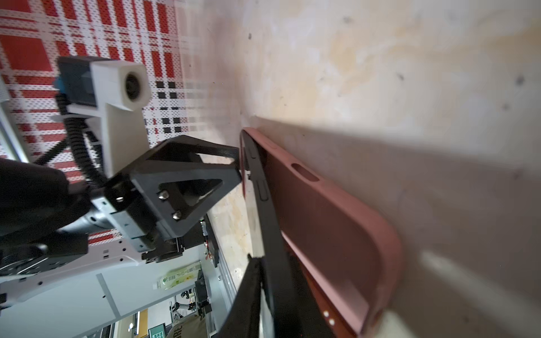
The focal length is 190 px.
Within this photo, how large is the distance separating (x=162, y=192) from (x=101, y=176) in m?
0.048

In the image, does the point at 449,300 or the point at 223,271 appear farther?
the point at 223,271

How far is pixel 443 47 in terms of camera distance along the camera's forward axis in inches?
2.02

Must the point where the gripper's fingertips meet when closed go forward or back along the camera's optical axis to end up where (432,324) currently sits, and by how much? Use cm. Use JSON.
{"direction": "back", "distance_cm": 2.7}

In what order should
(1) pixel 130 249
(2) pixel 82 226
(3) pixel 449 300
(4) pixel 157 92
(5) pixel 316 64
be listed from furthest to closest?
(4) pixel 157 92, (1) pixel 130 249, (2) pixel 82 226, (5) pixel 316 64, (3) pixel 449 300

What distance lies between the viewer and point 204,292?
0.865 metres

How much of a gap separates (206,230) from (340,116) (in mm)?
496

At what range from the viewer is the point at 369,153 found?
0.246 ft

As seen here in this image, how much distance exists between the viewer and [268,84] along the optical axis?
0.134m

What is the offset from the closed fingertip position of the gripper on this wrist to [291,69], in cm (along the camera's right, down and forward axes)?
(1.1, -10.2, 1.4)

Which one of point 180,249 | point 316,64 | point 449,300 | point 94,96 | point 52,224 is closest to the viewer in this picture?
point 449,300

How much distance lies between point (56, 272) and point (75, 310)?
2.524 ft

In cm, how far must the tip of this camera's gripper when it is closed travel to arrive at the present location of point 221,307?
54.5

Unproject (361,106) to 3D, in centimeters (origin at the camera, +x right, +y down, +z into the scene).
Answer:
(3.4, -2.1, 7.4)

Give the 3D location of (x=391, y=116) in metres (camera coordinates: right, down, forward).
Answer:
(0.040, -0.016, 0.065)

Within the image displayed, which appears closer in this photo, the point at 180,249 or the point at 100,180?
the point at 100,180

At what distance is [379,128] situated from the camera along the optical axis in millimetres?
70

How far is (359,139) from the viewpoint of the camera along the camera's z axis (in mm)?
77

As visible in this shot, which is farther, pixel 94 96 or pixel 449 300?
pixel 94 96

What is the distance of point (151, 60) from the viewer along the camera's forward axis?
0.584 meters

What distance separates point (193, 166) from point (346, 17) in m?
0.137

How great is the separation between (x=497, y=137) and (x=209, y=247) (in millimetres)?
549

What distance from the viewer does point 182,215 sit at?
170mm

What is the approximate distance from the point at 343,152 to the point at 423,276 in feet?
0.168

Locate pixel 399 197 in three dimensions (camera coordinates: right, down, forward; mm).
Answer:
(45, 11, 68)

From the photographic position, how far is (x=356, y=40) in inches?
2.84

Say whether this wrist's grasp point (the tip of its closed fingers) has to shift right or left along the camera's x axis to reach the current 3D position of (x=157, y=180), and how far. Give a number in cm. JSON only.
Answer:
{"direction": "left", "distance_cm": 9.1}
